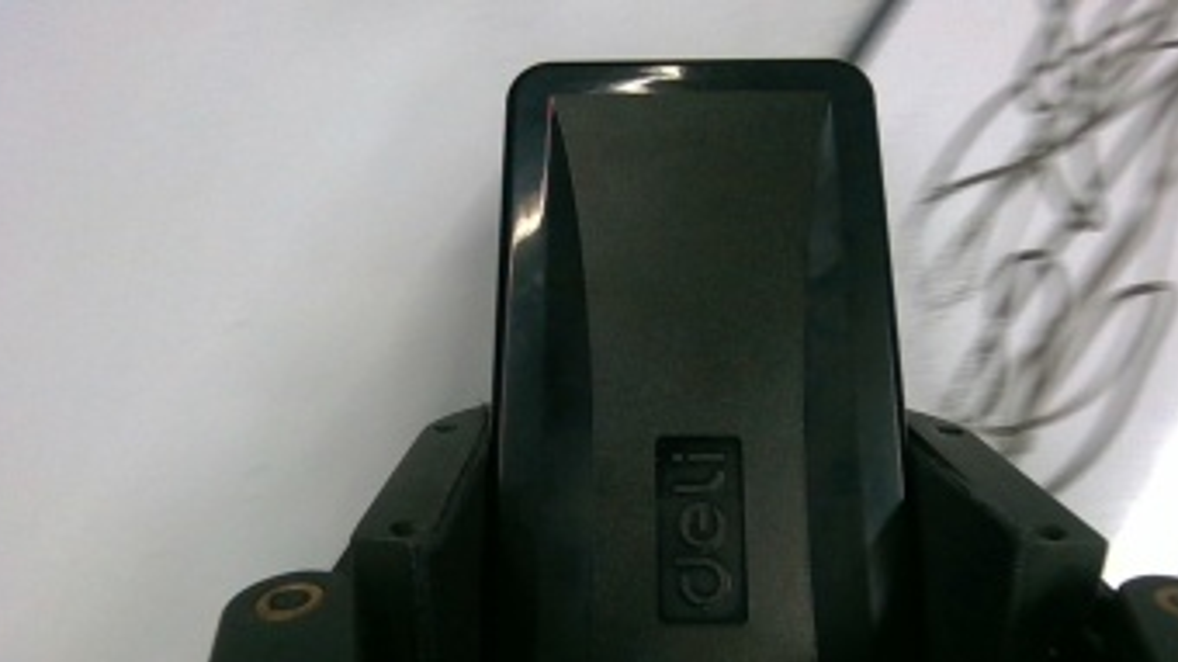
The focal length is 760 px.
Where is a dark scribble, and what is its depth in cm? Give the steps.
Pixel: (1037, 223)
Opposite edges: (954, 139), (1168, 237)
Size in the image = sqrt((1168 - 954)^2 + (237 - 139)^2) = 235 px
Actual size: about 3.7 cm
Depth = focal length * actual size / size in the image = 760 * 3.7 / 235 = 12.0 cm
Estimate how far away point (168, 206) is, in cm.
14.8
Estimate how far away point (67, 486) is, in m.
0.137
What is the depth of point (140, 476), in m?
0.136
